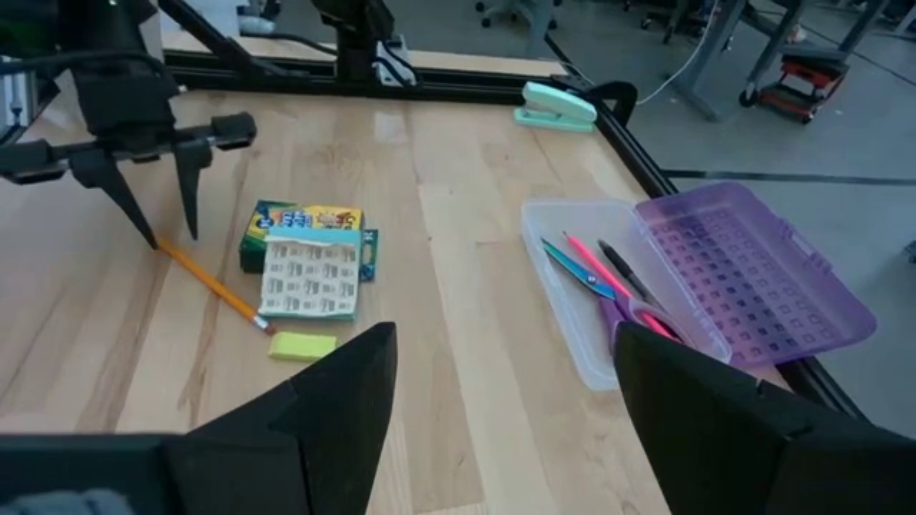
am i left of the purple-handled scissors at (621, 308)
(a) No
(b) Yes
(b)
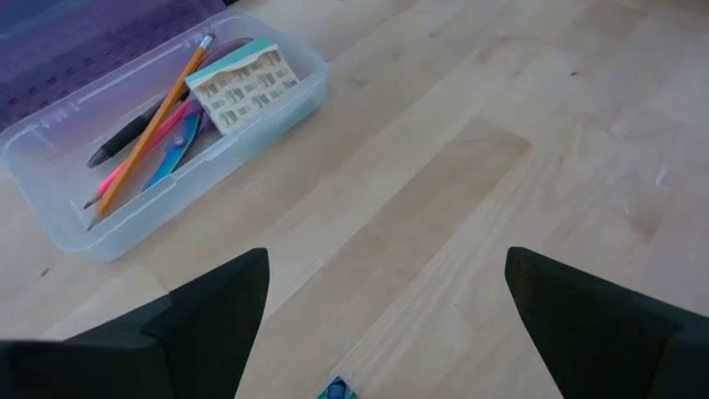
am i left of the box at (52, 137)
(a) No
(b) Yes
(a)
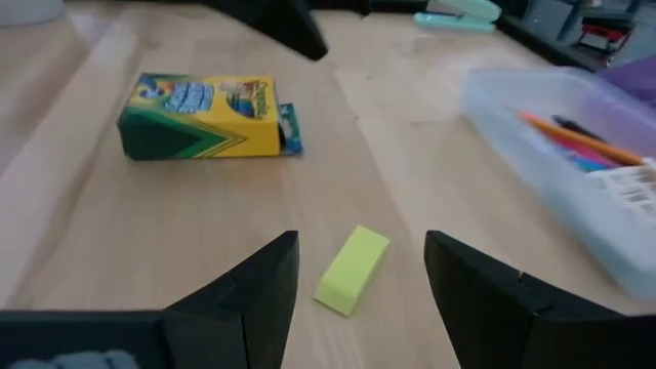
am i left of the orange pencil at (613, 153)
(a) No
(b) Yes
(b)
